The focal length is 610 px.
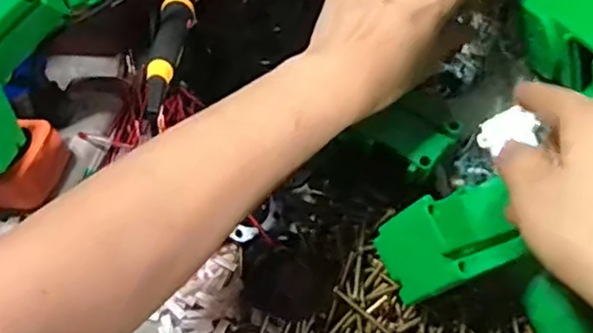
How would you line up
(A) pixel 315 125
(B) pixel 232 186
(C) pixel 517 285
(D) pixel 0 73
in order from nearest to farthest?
1. (B) pixel 232 186
2. (A) pixel 315 125
3. (C) pixel 517 285
4. (D) pixel 0 73

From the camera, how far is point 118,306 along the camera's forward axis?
262 millimetres

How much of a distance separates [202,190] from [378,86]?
0.133 metres

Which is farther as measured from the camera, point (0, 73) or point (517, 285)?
point (0, 73)

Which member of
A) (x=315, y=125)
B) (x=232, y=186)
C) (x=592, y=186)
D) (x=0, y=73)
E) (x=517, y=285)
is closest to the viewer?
(x=592, y=186)

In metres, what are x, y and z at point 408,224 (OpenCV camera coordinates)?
(0.062, 0.033, 0.346)

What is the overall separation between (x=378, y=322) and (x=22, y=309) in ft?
0.770

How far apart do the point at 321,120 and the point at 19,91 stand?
257 mm

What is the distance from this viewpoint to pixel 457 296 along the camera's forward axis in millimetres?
386

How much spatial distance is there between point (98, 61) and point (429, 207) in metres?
0.370

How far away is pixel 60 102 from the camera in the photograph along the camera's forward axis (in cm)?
47.0

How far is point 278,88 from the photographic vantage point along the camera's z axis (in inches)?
13.49

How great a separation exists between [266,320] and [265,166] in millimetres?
133

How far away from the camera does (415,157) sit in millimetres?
413

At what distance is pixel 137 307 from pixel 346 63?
180 millimetres

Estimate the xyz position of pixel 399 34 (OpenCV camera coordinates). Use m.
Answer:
(0.059, -0.077, 0.365)

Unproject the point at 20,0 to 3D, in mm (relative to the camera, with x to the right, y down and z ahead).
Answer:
(-175, -105, 374)

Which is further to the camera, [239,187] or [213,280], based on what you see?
[213,280]

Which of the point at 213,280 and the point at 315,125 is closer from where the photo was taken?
the point at 315,125

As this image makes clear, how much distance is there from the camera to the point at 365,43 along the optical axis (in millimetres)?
362

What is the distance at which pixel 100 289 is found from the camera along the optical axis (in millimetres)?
251

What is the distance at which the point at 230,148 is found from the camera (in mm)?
312

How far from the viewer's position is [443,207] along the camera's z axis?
0.345 metres
